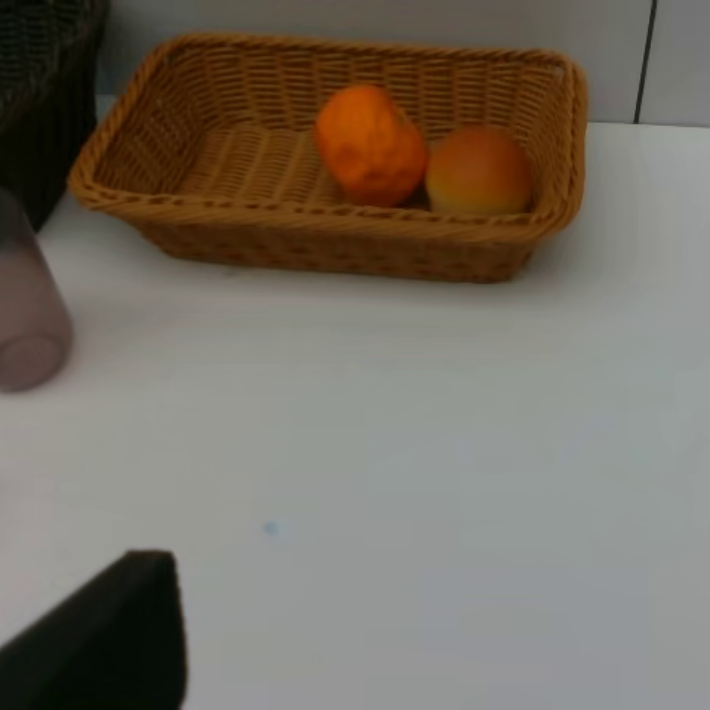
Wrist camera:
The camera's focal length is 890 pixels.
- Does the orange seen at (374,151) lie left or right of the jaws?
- left
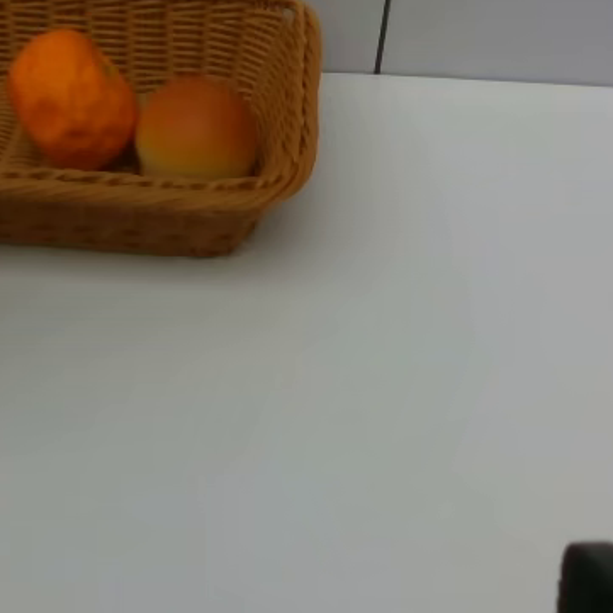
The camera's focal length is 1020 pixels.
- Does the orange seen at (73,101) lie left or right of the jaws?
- left
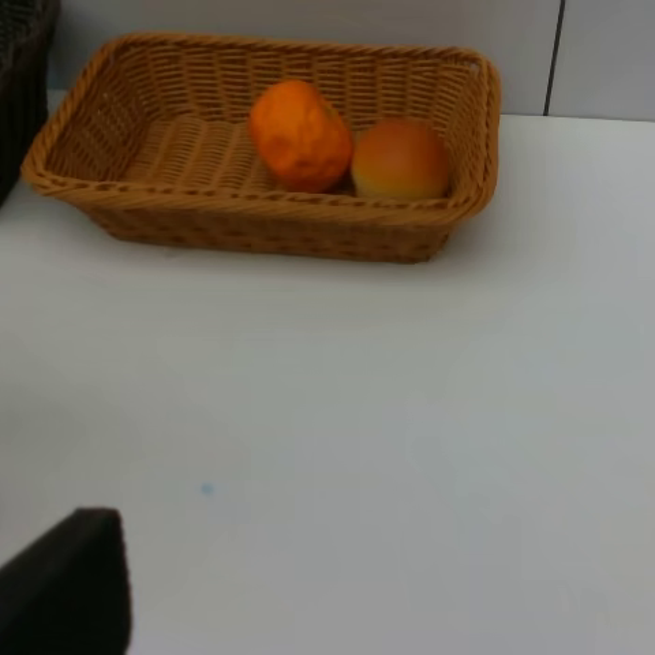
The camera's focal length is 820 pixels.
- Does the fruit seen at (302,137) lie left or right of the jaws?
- left
